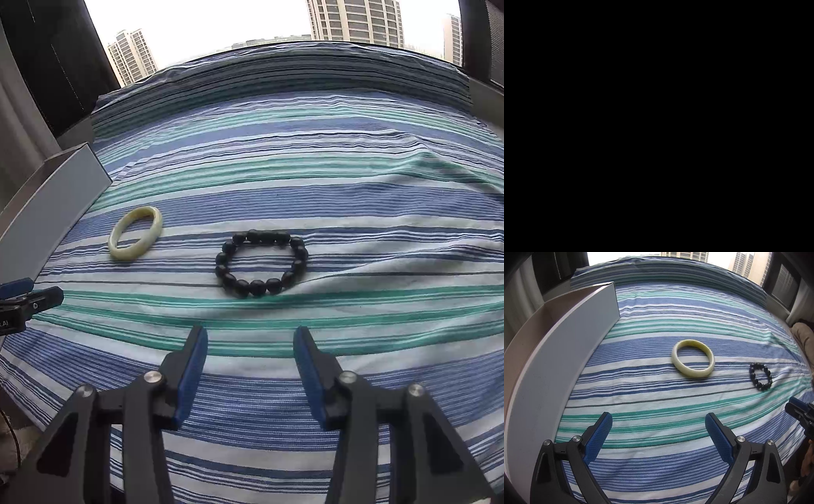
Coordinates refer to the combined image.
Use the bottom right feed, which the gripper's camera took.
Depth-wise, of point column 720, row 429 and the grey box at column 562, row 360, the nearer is point column 720, row 429.
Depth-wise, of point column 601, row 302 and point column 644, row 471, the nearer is point column 644, row 471.
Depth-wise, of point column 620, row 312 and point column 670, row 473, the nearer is point column 670, row 473.
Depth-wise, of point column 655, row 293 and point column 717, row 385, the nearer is point column 717, row 385.
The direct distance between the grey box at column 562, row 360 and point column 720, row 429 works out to 20.9 centimetres.
